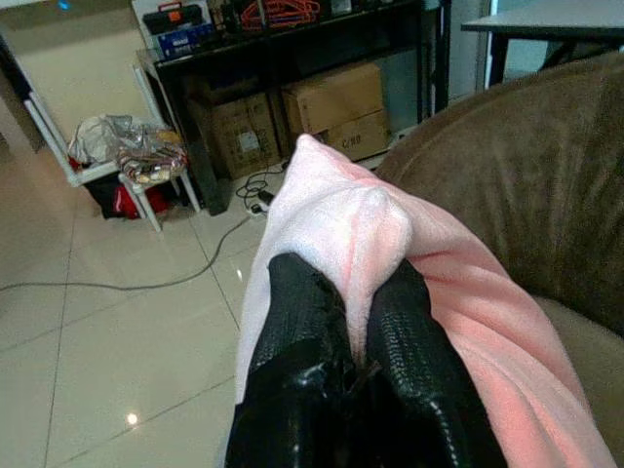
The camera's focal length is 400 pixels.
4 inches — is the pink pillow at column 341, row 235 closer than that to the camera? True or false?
True
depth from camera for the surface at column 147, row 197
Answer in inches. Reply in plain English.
The surface at column 147, row 197 sits 73.7 inches from the camera.
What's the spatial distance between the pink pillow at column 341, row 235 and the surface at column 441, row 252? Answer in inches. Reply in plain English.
The distance separating the pink pillow at column 341, row 235 and the surface at column 441, row 252 is roughly 2.1 inches.
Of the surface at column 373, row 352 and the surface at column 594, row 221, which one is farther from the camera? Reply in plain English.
Comparing the surface at column 594, row 221 with the surface at column 373, row 352, the object at greater depth is the surface at column 594, row 221.
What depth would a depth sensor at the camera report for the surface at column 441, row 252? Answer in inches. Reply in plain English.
Looking through the camera, the surface at column 441, row 252 is about 4.7 inches away.
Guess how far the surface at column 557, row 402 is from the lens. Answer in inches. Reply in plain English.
The surface at column 557, row 402 lies at roughly 4.0 inches from the camera.
